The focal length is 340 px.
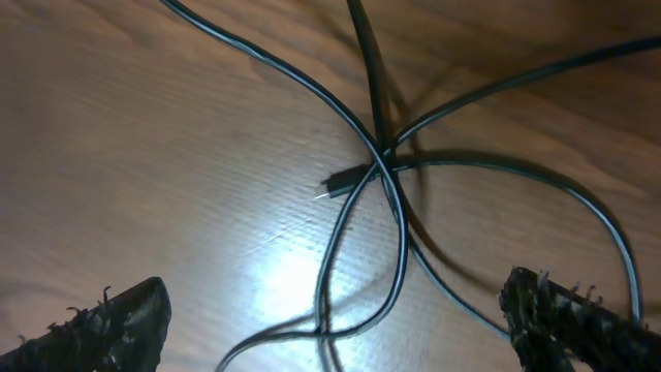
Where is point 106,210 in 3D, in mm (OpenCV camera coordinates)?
(-148, 17, 223)

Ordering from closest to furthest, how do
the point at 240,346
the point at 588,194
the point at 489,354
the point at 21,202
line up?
the point at 588,194
the point at 489,354
the point at 240,346
the point at 21,202

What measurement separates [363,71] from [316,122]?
36mm

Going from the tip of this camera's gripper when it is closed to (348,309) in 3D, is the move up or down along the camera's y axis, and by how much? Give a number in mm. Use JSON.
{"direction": "down", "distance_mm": 38}

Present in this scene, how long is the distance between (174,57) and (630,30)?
0.232 meters

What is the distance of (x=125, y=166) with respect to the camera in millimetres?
215

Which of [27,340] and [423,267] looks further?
[27,340]

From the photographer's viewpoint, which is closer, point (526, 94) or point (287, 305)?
point (526, 94)

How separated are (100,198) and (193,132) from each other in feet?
0.278

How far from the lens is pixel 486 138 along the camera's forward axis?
16.8cm

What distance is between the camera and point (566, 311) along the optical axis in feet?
0.240

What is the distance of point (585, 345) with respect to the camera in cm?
6.6

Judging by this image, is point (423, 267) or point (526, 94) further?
point (423, 267)

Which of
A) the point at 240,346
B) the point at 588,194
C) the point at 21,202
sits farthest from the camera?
the point at 21,202

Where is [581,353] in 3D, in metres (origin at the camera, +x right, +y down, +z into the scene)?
(0.051, 0.034, 0.067)

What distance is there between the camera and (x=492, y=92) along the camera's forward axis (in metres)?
0.164

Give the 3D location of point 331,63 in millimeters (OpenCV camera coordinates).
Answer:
(2, -65, 179)

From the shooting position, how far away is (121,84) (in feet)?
0.682

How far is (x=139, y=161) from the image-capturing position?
21.2 cm

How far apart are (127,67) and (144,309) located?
0.586ft

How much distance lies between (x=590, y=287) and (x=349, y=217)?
0.126 m

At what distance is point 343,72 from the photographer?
17.8 centimetres

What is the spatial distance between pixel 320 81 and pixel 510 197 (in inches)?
4.56

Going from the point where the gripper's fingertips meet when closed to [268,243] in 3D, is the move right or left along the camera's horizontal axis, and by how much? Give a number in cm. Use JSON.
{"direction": "left", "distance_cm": 3.5}

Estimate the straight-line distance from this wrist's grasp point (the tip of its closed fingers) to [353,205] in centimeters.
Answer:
9.6

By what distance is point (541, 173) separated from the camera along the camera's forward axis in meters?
0.164

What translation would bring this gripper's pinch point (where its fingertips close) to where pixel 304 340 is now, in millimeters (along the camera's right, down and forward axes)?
(-14, 60, 109)
